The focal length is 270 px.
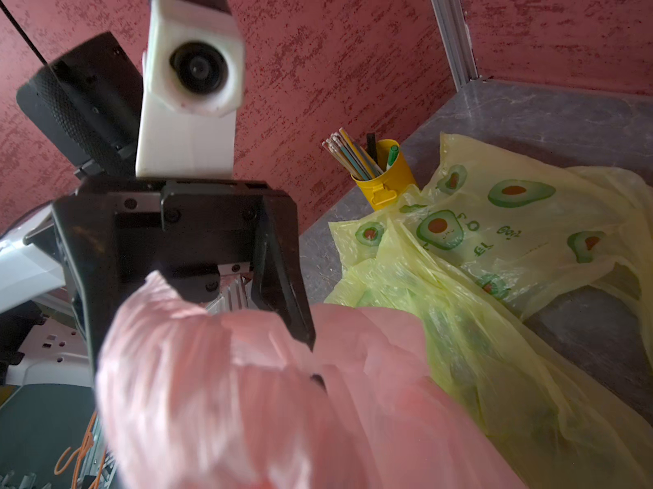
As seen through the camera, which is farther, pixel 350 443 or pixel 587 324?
pixel 587 324

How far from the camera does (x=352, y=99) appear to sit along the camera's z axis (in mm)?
616

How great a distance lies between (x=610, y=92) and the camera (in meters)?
0.46

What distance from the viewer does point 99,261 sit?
9.2 centimetres

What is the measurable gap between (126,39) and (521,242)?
653 millimetres

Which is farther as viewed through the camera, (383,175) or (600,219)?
(383,175)

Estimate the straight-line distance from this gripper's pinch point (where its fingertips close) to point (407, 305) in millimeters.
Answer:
349

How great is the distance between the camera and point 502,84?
587mm

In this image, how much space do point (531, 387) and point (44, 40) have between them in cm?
78.0

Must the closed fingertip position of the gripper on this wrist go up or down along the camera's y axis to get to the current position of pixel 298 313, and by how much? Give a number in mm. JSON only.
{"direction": "up", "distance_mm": 21}

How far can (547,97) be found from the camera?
1.676ft

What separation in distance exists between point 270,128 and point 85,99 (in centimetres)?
45.8

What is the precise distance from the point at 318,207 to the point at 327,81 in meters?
0.28

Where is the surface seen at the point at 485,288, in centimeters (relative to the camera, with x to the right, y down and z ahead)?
(19.5, 5.1, 36.7)

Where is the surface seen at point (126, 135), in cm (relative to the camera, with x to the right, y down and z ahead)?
(-12.9, -6.6, 16.3)

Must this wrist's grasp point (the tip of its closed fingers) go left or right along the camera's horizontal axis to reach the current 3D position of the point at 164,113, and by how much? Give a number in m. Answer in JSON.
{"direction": "left", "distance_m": 0.065}

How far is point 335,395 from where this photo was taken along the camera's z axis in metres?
0.09

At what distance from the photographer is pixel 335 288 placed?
0.48 m

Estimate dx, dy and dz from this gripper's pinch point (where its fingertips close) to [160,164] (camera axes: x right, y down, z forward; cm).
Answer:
(-7.6, -8.7, 3.7)

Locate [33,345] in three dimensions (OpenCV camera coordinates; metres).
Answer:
(-0.350, 0.113, 0.294)

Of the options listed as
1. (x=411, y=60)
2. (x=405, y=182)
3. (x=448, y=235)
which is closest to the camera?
(x=448, y=235)

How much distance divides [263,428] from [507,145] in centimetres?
58.1

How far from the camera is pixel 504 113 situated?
546mm

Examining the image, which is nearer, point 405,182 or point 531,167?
point 531,167

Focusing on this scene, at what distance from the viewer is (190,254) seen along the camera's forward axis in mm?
148

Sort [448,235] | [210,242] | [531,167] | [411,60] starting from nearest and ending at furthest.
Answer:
[210,242] < [531,167] < [448,235] < [411,60]

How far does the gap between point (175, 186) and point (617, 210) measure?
433 mm
